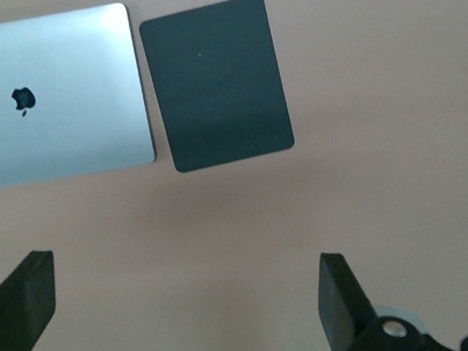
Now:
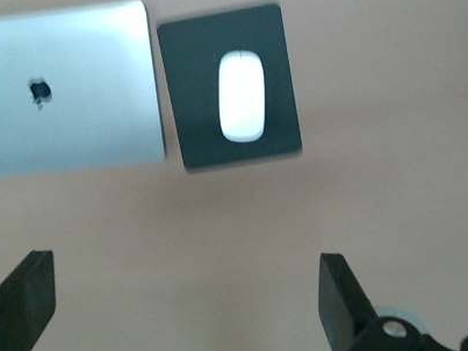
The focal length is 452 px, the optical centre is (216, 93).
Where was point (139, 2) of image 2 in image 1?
[120, 3]
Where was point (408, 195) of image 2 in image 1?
[405, 185]
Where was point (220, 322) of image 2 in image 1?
[221, 327]
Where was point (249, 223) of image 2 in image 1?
[244, 223]
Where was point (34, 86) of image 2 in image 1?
[16, 93]
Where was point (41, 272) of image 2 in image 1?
on the gripper
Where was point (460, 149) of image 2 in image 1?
[455, 135]
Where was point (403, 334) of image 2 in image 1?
on the gripper
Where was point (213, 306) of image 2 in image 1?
[213, 310]
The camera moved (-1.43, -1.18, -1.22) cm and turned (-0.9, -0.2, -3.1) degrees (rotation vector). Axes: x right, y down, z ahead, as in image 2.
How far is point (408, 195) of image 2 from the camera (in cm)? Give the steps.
Match in image 1: (405, 185)
Lens distortion: small
Corrected for the turn = (405, 185) rotated by (0.9, 0.2, 3.1) degrees = (401, 188)
Parallax in x = 401 - 408 = -7 px, too small to triangulate
Depth by eye ≈ 61.4 cm
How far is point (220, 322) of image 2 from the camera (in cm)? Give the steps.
Match in image 1: (221, 327)
Lens distortion: small
Corrected for the turn = (221, 327) rotated by (0.9, 0.2, 3.1) degrees = (210, 318)
Parallax in x = 210 - 220 = -10 px
Pixels from centre = 210 - 216 = -6 px
Depth = (focal length × move right - pixels from centre × move ahead) / parallax = (452 × (-1.43) - (-6) × (-1.22)) / (-10) = (-646.36 - 7.32) / (-10) = -653.68 / (-10) = 65.4 cm
